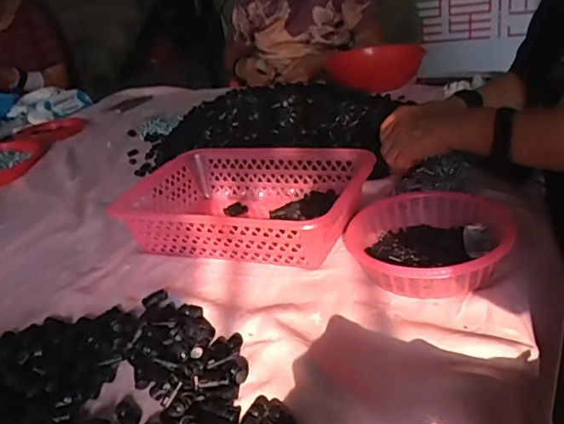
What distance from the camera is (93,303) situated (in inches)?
24.05

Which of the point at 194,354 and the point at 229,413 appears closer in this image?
the point at 229,413

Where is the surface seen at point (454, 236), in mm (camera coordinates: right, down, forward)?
(194, 27, 590)

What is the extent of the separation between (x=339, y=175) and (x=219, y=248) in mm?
197

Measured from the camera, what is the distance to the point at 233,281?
0.61 meters

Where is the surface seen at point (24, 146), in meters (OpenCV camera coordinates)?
(-0.523, -0.133, 1.114)

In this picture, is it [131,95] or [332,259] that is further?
[131,95]

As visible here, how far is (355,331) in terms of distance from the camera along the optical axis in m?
0.49

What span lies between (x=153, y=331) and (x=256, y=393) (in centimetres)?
13.7

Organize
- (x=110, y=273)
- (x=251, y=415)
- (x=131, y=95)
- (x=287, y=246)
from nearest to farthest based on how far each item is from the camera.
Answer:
(x=251, y=415)
(x=287, y=246)
(x=110, y=273)
(x=131, y=95)

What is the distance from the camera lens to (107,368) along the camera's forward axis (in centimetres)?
50.5

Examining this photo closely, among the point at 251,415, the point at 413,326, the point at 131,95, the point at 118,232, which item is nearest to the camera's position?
the point at 251,415

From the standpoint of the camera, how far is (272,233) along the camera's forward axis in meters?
0.58

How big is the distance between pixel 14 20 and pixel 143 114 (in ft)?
1.91

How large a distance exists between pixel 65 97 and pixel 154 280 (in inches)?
35.95

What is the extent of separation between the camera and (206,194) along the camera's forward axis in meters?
0.81

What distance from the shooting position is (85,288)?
2.081 feet

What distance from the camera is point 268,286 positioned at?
591 millimetres

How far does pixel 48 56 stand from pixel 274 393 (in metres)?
1.47

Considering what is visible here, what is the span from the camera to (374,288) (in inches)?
21.62

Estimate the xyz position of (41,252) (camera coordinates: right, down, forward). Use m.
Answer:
(-0.326, 0.055, 0.740)

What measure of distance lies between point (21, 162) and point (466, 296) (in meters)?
0.91

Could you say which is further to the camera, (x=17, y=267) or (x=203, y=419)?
(x=17, y=267)
